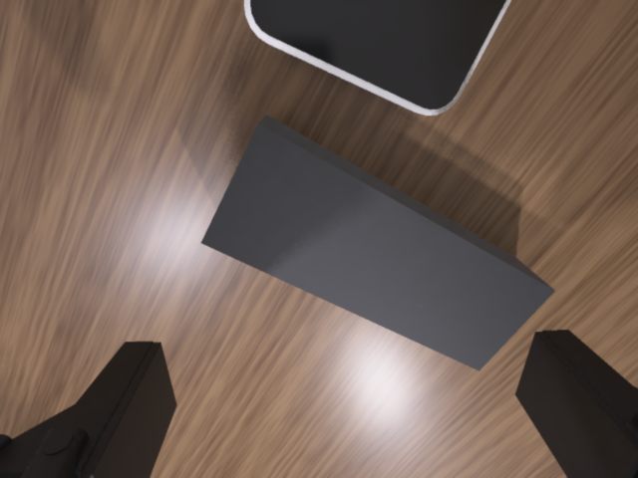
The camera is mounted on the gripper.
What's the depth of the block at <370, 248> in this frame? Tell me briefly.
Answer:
122 mm from the camera.
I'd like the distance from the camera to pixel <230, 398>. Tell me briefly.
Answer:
184 mm.
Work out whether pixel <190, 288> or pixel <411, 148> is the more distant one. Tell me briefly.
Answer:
It's pixel <190, 288>.
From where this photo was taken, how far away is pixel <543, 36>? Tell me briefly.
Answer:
About 122 mm from the camera.
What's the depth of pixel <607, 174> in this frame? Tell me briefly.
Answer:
Its depth is about 143 mm.
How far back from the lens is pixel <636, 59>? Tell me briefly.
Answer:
About 126 mm from the camera.
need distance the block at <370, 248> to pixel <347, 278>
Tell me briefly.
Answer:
Approximately 14 mm.
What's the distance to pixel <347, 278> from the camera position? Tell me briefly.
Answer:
It's roughly 127 mm from the lens.
